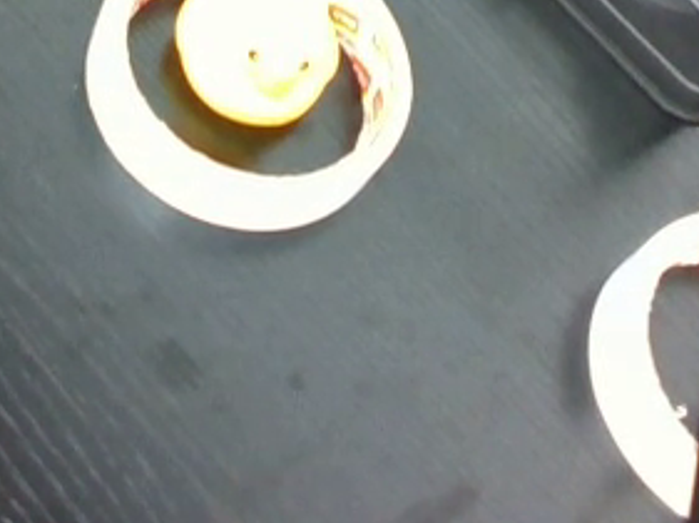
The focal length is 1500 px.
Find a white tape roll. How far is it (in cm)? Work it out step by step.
Pixel: (217, 195)
Edges: (103, 5), (390, 149)
Span in the image = √((390 - 103)² + (149 - 5)²) = 321 px
Actual span ≈ 9.3 cm
Distance = focal length · actual span / span in the image = 1500 · 9.3 / 321 = 43.5 cm
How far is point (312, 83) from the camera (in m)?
0.433
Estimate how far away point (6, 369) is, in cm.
39.0
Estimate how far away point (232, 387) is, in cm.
40.5
